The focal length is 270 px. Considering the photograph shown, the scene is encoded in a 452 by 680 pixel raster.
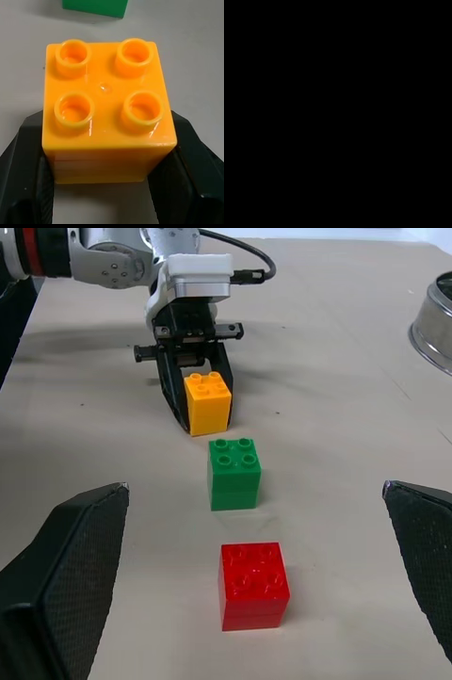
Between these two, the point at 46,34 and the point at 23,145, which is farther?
the point at 46,34

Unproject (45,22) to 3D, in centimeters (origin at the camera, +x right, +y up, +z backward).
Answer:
(-3.5, 4.7, -13.4)

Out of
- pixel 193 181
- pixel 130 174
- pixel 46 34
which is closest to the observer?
pixel 193 181

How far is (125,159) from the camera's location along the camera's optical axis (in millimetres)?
75

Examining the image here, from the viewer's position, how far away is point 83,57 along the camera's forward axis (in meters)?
0.078

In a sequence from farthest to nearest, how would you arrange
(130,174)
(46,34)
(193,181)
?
(46,34) > (130,174) > (193,181)

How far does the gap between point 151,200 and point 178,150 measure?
2.8 cm

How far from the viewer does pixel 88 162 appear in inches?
2.97

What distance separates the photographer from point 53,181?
86mm

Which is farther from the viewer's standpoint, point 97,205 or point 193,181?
point 97,205

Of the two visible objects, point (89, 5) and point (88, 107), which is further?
point (89, 5)

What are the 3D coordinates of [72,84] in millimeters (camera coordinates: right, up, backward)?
(-11, 8, -75)

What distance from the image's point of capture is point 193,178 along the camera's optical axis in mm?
65

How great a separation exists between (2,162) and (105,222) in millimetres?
42

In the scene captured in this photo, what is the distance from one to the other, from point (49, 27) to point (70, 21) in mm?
12

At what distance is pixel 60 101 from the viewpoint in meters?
0.067

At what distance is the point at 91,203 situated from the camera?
3.58 inches

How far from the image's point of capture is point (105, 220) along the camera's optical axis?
9.0 centimetres

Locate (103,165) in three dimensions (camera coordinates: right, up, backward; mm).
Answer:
(-3, -15, -78)

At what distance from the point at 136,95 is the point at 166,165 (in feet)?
0.072

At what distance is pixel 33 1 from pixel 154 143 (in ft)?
0.365

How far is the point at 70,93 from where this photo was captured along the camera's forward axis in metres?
0.068
